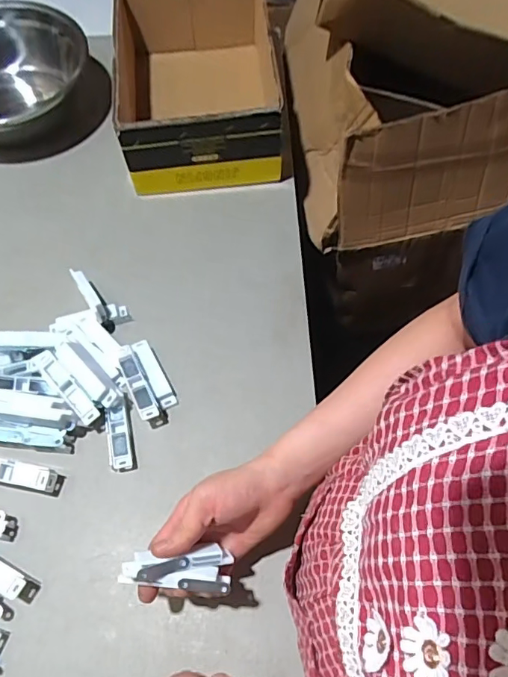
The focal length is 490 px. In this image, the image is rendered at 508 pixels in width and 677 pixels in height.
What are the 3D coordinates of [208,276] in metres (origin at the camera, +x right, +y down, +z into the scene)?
(-0.059, -0.072, 0.664)

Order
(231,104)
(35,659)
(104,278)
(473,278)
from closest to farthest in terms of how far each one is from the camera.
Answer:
(473,278) < (35,659) < (104,278) < (231,104)

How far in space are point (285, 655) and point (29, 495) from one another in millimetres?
314

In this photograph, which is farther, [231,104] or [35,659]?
[231,104]

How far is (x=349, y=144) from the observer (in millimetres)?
649

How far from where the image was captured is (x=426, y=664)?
0.175m

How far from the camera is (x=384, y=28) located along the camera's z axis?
67.1 centimetres

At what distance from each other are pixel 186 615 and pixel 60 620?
12.4 cm

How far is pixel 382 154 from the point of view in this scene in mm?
666

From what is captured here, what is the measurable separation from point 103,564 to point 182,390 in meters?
0.210

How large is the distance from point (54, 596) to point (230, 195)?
0.551m

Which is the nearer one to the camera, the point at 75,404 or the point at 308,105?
the point at 75,404

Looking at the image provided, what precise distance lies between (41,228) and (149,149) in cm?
17.7

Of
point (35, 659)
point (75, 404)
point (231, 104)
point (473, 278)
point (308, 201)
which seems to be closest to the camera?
point (473, 278)

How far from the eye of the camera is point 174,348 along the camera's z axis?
0.597 m

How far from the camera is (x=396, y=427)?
24.7 centimetres

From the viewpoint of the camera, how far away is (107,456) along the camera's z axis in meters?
0.517

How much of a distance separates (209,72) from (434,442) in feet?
2.785

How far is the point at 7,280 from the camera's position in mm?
643

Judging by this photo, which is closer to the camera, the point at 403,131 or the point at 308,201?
the point at 403,131

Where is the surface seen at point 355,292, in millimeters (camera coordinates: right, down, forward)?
(172, -67, 863)

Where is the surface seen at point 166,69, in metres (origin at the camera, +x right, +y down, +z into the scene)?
(-0.138, -0.409, 0.886)

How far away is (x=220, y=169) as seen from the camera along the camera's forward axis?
700 mm
